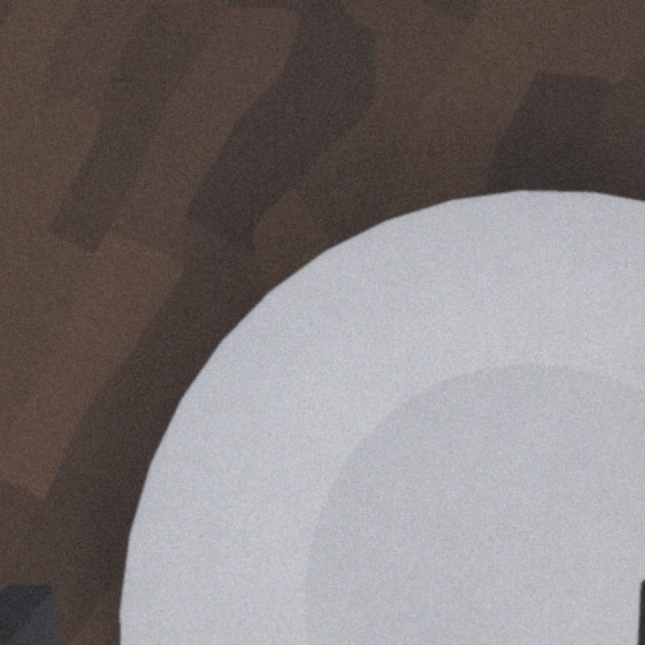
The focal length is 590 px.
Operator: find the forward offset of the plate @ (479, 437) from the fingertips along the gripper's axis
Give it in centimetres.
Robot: 11.6 centimetres
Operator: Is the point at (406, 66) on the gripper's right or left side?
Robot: Right
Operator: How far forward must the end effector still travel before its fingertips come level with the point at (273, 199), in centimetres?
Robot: 15.5 centimetres
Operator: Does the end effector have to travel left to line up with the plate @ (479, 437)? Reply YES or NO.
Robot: NO
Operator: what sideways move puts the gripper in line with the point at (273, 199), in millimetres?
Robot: 29 millimetres left
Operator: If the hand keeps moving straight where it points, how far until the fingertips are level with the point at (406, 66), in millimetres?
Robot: 164 millimetres
